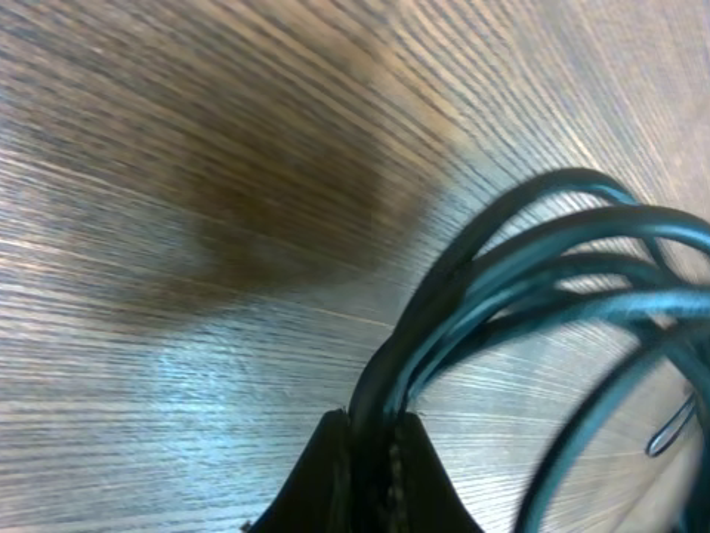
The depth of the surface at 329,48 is 10 cm.
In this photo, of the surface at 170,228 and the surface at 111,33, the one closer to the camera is the surface at 111,33.
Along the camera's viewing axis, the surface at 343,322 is 14 cm out.
